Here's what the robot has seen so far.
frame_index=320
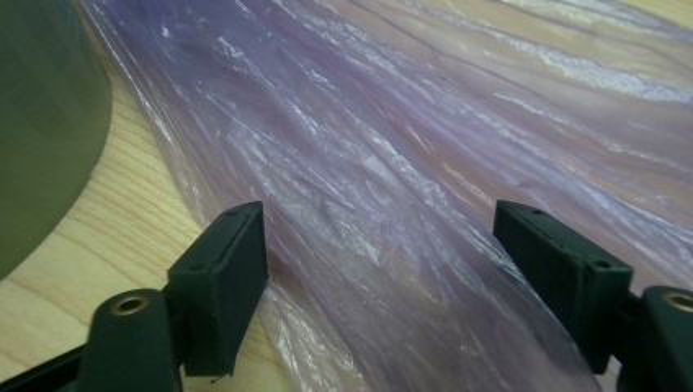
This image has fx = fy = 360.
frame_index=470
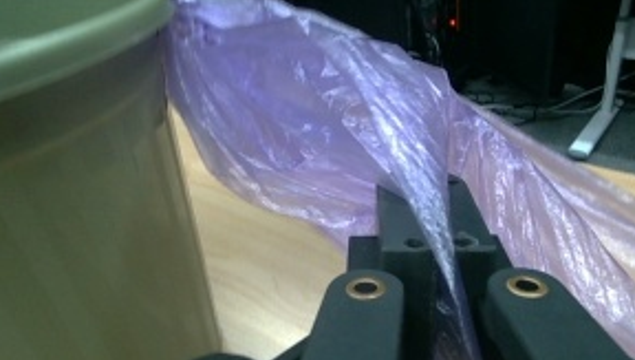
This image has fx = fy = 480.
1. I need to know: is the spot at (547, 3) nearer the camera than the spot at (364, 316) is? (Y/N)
N
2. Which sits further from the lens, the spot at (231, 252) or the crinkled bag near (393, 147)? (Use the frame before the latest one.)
the crinkled bag near (393, 147)
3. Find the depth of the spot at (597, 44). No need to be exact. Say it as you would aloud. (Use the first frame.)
seventeen centimetres
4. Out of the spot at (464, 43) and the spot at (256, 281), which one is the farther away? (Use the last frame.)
the spot at (464, 43)
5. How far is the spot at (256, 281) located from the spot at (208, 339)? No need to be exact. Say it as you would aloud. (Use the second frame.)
eight centimetres
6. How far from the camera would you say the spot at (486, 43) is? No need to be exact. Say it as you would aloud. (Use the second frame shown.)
one hundred ninety-two centimetres
